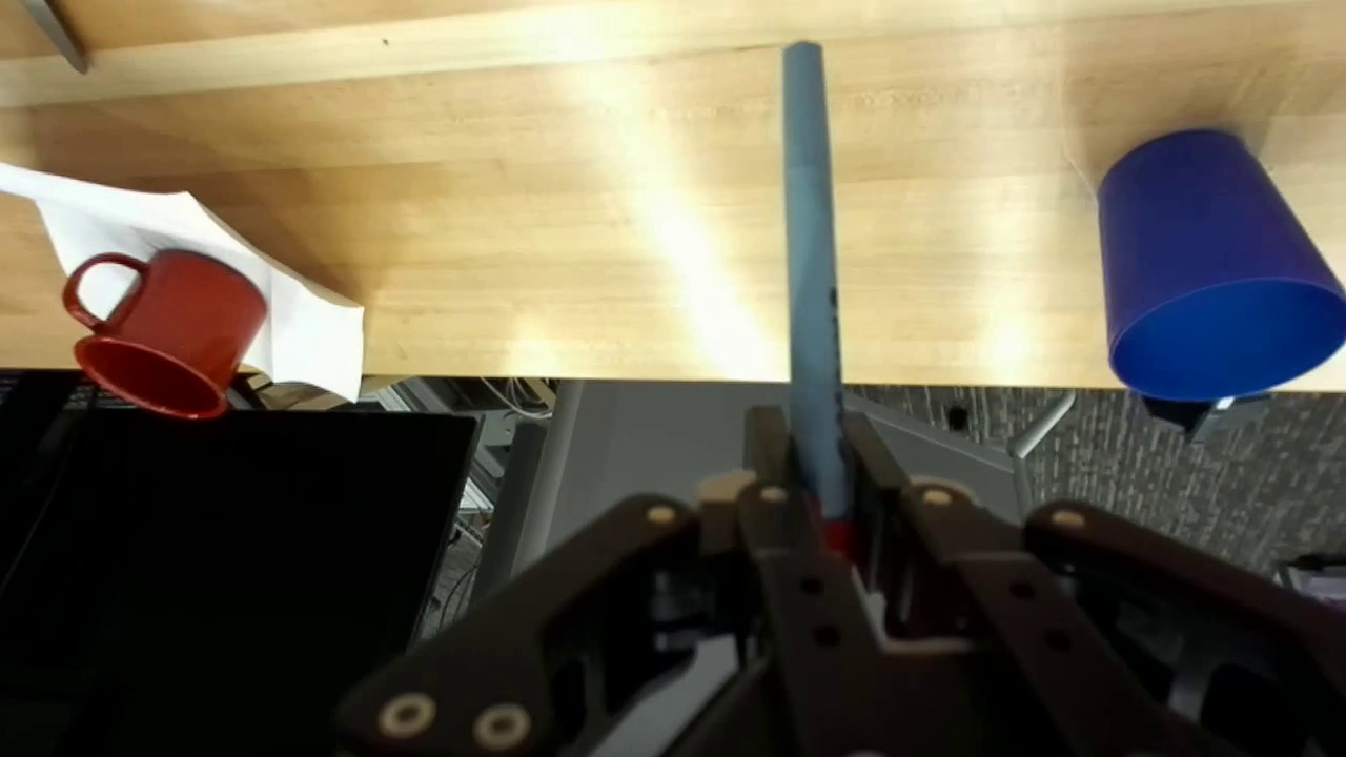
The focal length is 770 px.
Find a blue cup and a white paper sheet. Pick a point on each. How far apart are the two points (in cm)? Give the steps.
Blue cup: pixel (1198, 231), depth ≈ 29.8 cm
White paper sheet: pixel (317, 336), depth ≈ 55.9 cm
Gap in the image plane ≈ 46.1 cm
Depth gap = 55.9 - 29.8 = 26.1 cm
Straight-line distance = √(gap in the image plane² + depth gap²) = √(46.1² + 26.1²) = 53.0 cm
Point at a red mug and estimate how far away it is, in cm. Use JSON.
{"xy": [199, 316], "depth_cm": 49.0}
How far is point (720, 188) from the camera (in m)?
0.40
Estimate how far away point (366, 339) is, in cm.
56.7
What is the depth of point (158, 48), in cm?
37.8
